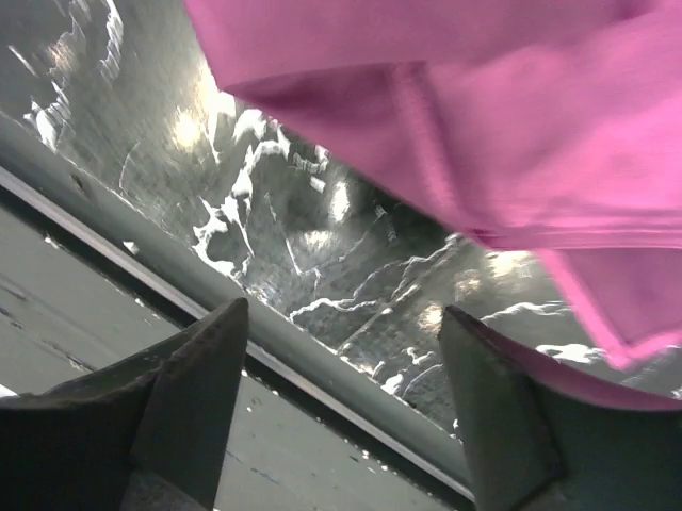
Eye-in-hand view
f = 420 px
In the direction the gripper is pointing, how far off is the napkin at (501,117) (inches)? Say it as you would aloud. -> two inches
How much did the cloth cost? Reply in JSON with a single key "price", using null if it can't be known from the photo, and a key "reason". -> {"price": null, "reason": "The photo doesn't show what the cloth cost."}
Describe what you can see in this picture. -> A pink cloth lies on a dark, marble-patterned surface with white veins, next to a grey edge with chipped paint, and two dark gripper fingers show at the bottom.
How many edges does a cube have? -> A cube has 12 edges.
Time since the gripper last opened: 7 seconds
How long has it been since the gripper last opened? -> 7 seconds
